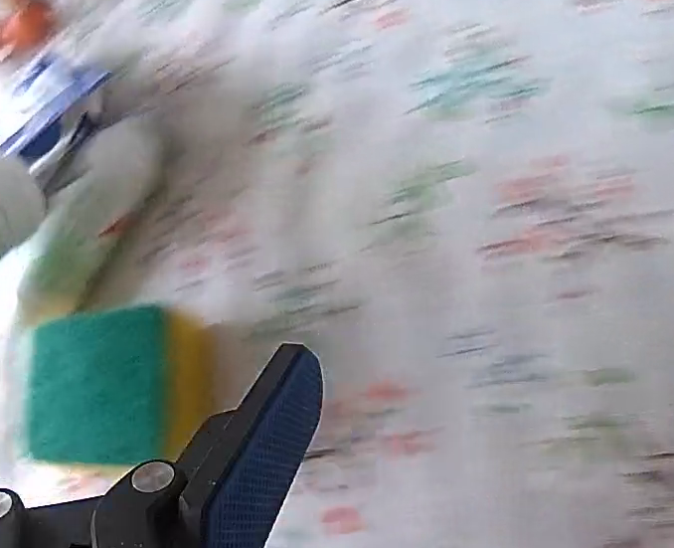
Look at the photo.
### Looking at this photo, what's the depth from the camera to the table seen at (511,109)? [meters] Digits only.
0.208

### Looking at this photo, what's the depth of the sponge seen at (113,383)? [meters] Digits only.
0.212

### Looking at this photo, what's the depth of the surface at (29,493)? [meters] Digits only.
0.260

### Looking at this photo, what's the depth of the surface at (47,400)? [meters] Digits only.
0.228

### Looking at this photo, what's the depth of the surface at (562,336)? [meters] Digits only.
0.174

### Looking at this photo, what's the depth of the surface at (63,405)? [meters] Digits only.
0.222

